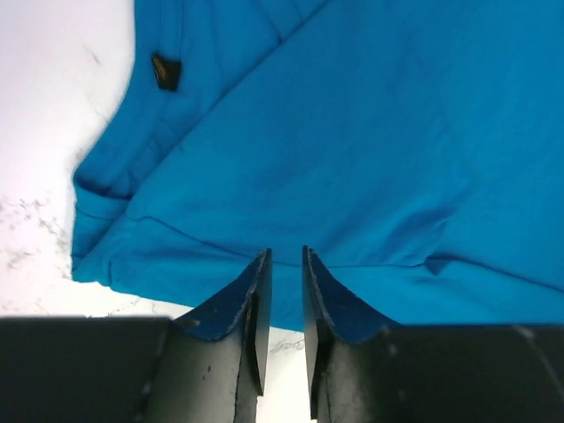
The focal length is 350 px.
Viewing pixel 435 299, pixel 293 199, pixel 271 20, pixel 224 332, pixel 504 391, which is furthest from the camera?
pixel 435 299

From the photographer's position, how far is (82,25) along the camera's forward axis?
0.180 m

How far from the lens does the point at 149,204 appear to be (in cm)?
20.6

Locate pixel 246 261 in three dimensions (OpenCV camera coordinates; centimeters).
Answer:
(-2.4, 3.5, 24.1)

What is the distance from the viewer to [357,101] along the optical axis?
0.214 meters

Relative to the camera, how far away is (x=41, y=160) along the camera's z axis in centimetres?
20.2

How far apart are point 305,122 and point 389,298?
15.6 cm

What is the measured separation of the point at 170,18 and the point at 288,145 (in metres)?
0.093

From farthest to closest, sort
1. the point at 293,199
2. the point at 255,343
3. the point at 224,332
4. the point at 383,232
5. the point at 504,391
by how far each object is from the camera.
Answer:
the point at 383,232 → the point at 293,199 → the point at 255,343 → the point at 224,332 → the point at 504,391

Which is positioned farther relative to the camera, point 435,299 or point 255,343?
point 435,299

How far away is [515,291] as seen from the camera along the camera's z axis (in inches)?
11.73

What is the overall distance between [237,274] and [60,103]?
14.6 centimetres

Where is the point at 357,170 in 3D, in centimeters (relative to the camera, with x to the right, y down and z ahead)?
(5.0, -2.8, 23.2)

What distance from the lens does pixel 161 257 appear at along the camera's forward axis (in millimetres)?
227

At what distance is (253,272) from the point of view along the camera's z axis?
11.6 centimetres

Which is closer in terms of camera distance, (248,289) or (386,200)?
(248,289)

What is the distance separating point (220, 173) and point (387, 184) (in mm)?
113

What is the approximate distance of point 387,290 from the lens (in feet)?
0.895

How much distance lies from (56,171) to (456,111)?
0.828 feet

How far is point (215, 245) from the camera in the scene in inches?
9.25

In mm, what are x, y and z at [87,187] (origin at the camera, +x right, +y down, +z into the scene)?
(-115, -14, 207)

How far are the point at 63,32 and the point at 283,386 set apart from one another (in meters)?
0.298
